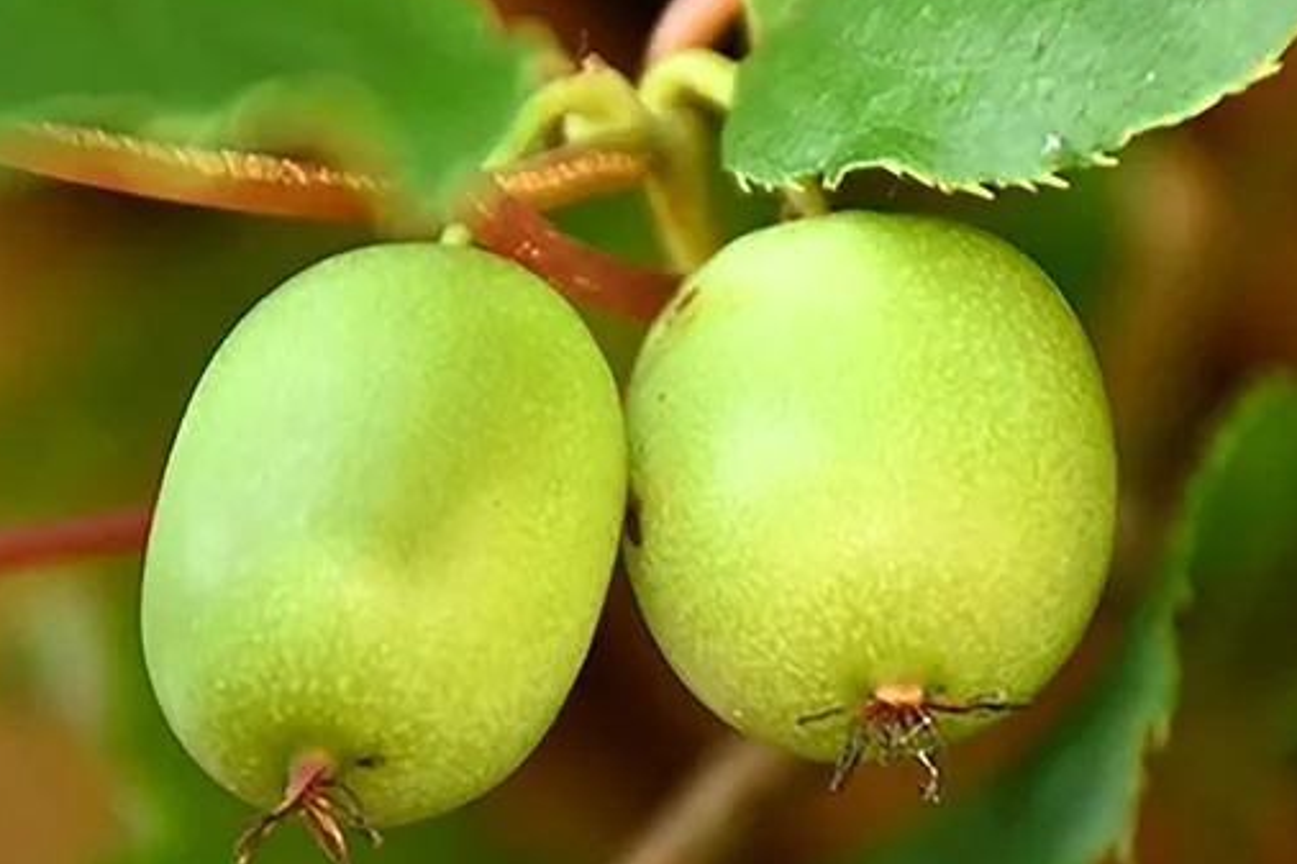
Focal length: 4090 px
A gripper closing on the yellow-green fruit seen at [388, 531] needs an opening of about 0.020 m.
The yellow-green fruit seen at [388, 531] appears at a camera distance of 0.176 m.
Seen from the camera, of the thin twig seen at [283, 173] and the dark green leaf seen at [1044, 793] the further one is the dark green leaf.
